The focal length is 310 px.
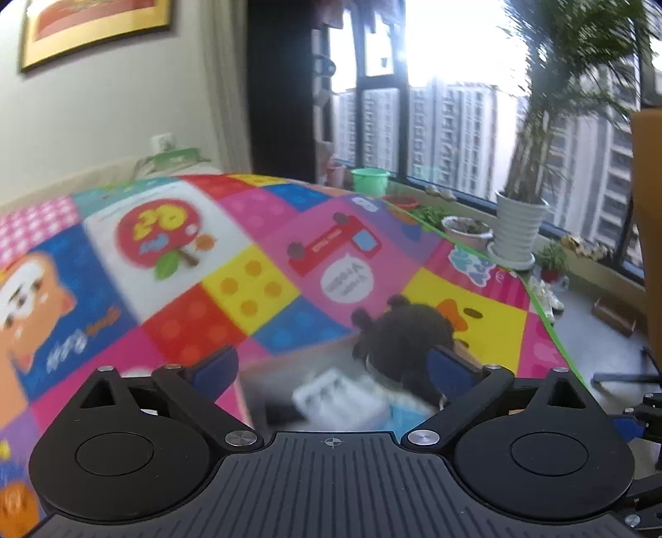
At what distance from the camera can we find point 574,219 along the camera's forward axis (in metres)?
1.43

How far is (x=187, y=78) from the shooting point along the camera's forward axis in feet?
3.12

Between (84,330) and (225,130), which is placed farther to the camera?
(225,130)

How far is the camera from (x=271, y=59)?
101.8 centimetres

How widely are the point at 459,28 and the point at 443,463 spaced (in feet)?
8.66

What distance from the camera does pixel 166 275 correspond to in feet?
1.20

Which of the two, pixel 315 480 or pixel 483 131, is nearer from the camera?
pixel 315 480

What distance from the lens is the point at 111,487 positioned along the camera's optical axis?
3.6cm

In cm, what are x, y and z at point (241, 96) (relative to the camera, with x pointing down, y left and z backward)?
(-67.7, 34.5, -103.7)

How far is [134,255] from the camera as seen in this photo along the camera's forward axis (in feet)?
1.19

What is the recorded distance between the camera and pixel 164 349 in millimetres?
314

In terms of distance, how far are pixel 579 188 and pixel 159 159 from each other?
2.12 meters

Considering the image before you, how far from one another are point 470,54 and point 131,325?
252.5 centimetres

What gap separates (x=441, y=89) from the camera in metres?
2.06

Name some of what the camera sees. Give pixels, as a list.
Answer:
- blurred box (290, 373)

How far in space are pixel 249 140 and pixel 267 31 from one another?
1.590 feet

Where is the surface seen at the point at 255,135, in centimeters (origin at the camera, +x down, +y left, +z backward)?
(-54.1, 30.1, -113.3)

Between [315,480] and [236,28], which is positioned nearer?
[315,480]
